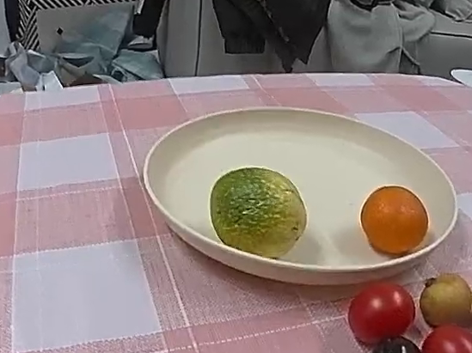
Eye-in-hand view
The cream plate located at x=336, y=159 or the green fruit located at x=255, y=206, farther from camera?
The cream plate.
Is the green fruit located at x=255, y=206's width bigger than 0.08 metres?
Nope.
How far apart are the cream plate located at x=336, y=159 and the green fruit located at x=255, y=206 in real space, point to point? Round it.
Roughly 14 centimetres.
